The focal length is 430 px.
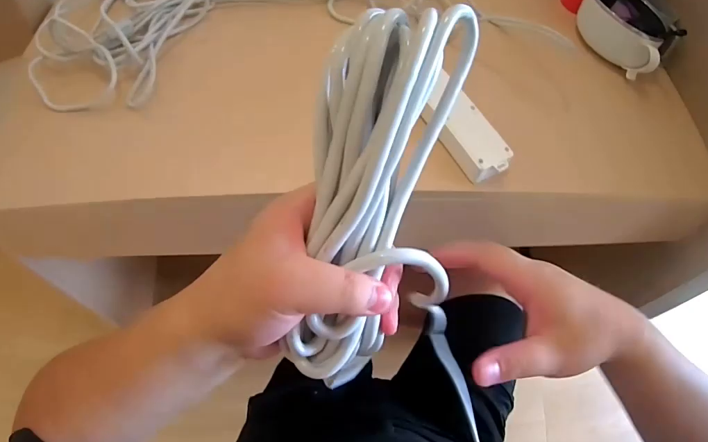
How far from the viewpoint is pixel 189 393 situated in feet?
0.768

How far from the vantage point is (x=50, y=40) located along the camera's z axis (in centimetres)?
47.5

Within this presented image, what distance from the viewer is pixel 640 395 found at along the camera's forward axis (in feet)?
0.820

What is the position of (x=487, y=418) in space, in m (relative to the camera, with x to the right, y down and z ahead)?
(0.189, 0.272, 0.530)

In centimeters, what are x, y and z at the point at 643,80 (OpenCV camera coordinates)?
(49.5, -24.8, 58.1)

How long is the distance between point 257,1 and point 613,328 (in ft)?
2.002

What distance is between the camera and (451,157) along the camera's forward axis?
454 mm

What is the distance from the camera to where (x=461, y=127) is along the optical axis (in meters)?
0.452

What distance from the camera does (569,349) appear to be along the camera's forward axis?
0.744ft

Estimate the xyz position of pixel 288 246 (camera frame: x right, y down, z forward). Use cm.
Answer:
(-3.3, 1.3, 21.5)

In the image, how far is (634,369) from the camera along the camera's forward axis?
9.47 inches

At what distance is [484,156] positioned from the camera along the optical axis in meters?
0.438

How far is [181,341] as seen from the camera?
209 millimetres
